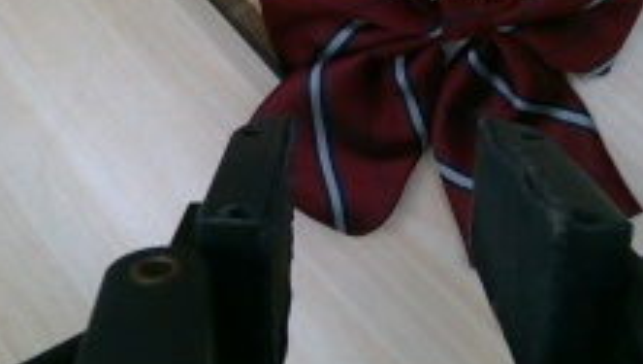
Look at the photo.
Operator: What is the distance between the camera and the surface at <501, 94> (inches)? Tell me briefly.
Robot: Relative to the camera, the surface at <501, 94> sits at a depth of 9.0 inches.
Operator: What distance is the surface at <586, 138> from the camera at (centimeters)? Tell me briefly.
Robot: Seen from the camera, the surface at <586, 138> lies at a depth of 23.0 centimeters.
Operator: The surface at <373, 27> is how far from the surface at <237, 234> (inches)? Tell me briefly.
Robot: The estimated distance from the surface at <373, 27> to the surface at <237, 234> is 5.9 inches.
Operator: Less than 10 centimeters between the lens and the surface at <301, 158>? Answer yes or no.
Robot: No.
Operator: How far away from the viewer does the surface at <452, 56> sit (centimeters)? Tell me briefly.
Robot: The surface at <452, 56> sits 22.2 centimeters from the camera.
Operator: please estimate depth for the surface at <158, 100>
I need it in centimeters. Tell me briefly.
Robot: From where the picture was taken, the surface at <158, 100> is about 26.3 centimeters away.
